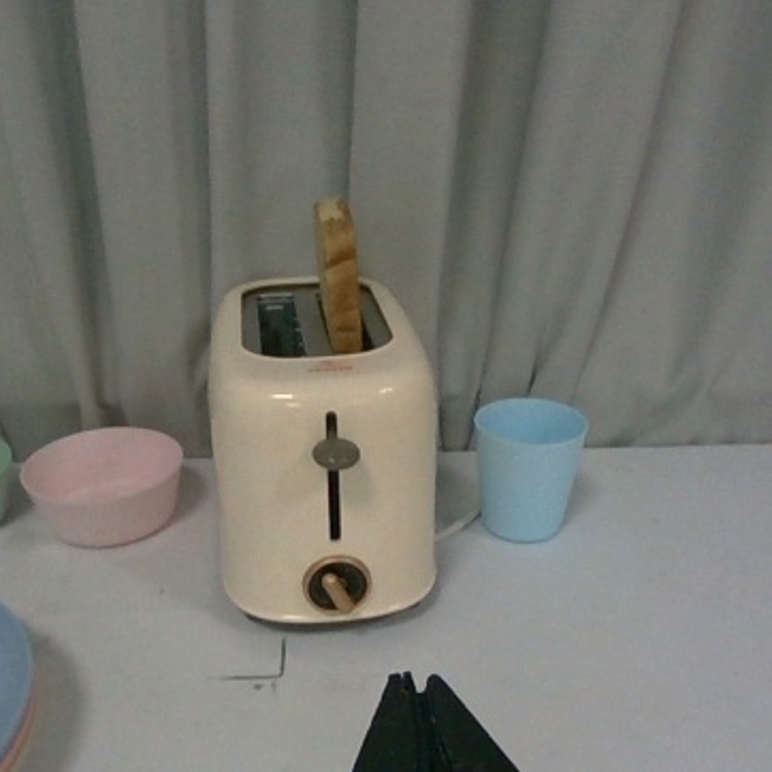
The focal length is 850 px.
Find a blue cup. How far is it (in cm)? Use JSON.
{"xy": [521, 478], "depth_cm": 57.6}
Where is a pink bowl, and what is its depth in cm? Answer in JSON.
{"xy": [71, 474], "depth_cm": 66.7}
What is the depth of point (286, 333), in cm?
53.4
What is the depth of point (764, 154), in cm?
57.8
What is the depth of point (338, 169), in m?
0.592
